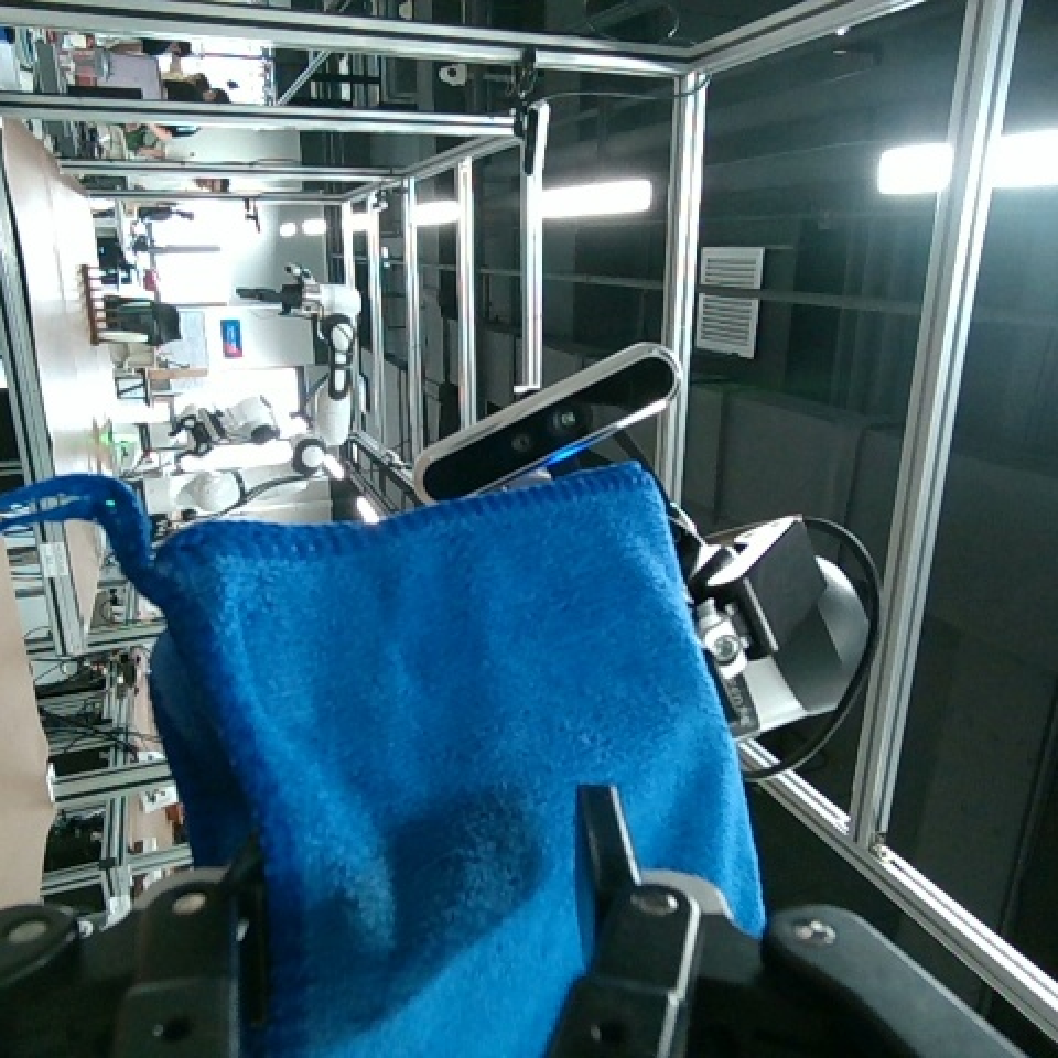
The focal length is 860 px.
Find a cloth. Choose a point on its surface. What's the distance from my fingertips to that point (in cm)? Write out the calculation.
Where the fingertips would meet: at (446, 861), depth ~ 16.4 cm
Cloth: at (393, 695), depth ~ 18.1 cm
Ahead = object depth - fingertip depth = 18.1 - 16.4 = 1.7 cm
Right of the fingertips ~ -1.2 cm
Down from the fingertips ~ -2.9 cm
Straight-line distance = sqrt(ahead**2 + right**2 + down**2) = sqrt(1.7**2 + (-1.2)**2 + (-2.9)**2) = 3.6 cm
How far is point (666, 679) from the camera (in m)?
0.204
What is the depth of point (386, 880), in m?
0.152
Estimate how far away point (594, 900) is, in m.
0.128
